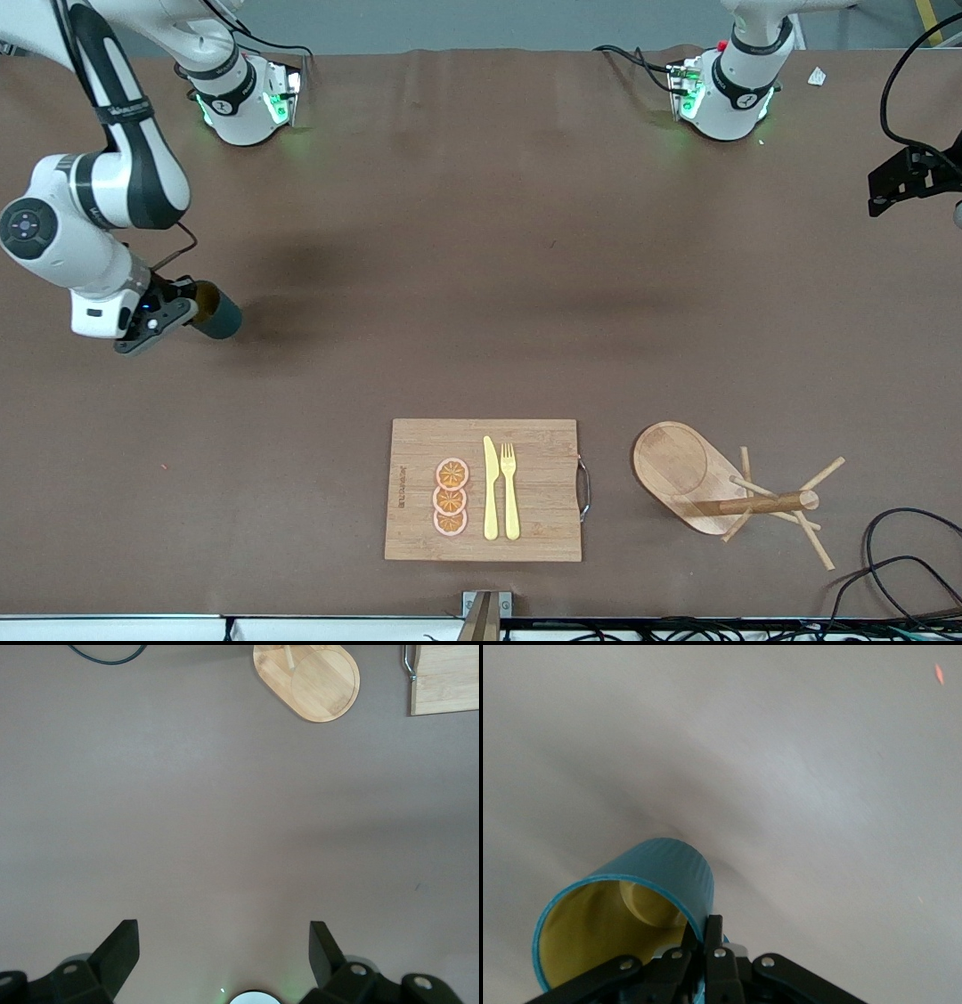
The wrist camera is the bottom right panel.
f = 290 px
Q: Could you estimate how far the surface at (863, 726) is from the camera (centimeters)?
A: 23.7 centimeters
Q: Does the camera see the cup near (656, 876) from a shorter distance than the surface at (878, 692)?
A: yep
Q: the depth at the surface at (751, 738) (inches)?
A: 9.5 inches
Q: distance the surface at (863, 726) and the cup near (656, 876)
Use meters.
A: 0.206 meters
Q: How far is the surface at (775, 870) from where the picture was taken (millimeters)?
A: 261 millimeters
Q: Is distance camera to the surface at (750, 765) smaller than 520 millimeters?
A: yep
